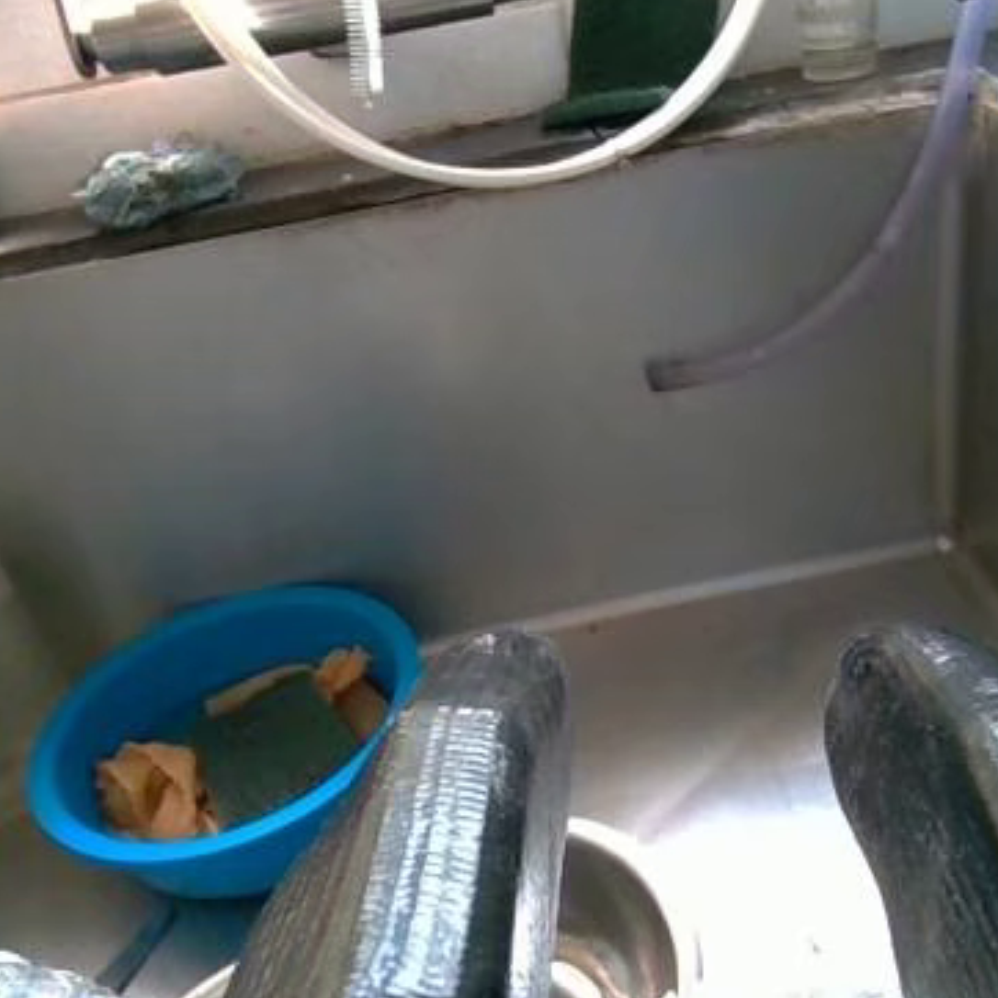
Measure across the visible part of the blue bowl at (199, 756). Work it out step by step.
Actual size ~ 15.4 cm
Endpoints: (106, 864), (343, 591)
Size in the image = sqrt((343 - 106)**2 + (864 - 591)**2) = 362 px
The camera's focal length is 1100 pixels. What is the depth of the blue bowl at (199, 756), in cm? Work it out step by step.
Distance from the camera = focal length * actual size / size in the image = 1100 * 15.4 / 362 = 46.8 cm
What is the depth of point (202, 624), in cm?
49.8
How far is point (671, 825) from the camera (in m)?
0.432
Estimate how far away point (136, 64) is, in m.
0.412
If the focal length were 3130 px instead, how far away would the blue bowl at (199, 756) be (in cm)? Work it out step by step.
Distance from the camera = focal length * actual size / size in the image = 3130 * 15.4 / 362 = 133.2 cm
